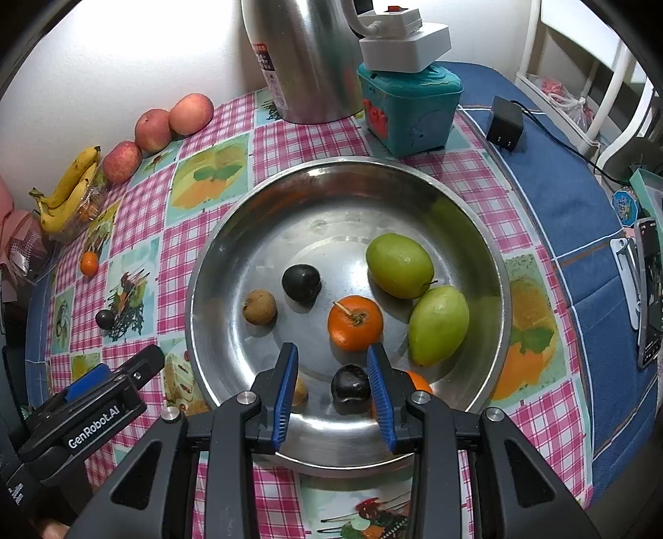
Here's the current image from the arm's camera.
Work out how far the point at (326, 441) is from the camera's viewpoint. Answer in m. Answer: 0.149 m
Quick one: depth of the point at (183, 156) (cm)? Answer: 29.0 cm
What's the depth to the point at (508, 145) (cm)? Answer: 20.6 cm
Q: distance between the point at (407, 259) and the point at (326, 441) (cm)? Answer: 13.1 cm
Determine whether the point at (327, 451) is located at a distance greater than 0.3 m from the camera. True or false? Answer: false
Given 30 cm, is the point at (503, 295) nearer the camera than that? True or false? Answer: true
